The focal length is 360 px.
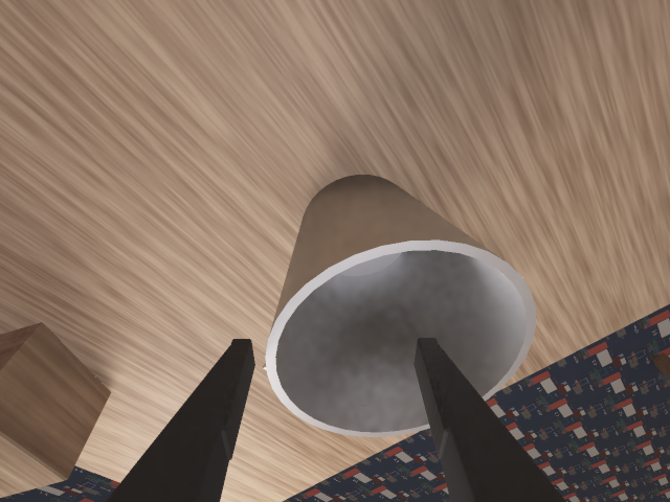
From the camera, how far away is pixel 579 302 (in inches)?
9.15

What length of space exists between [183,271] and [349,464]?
22.8 centimetres

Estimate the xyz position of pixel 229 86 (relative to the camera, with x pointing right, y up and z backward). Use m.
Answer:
(-0.043, 0.067, -0.146)

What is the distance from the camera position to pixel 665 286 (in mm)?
233

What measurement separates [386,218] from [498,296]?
0.05 metres

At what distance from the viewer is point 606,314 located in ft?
0.79

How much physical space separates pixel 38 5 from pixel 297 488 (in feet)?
1.19

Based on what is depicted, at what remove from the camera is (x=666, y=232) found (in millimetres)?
210

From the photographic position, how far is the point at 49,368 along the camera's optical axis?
0.19 meters

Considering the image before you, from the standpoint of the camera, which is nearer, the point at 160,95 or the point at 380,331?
the point at 160,95

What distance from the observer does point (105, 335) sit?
0.20m

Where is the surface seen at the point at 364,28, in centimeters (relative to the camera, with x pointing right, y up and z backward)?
(1.2, 8.7, -14.0)

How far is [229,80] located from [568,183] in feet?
0.57

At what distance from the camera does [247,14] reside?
0.13 m

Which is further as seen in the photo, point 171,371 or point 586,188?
point 171,371

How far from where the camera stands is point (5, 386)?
0.549ft

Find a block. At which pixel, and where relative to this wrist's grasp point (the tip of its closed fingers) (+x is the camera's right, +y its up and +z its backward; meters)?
[43, 409], offset (-0.148, -0.050, -0.071)

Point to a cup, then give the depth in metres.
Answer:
[386,310], 0.177 metres

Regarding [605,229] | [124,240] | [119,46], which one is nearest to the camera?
[119,46]
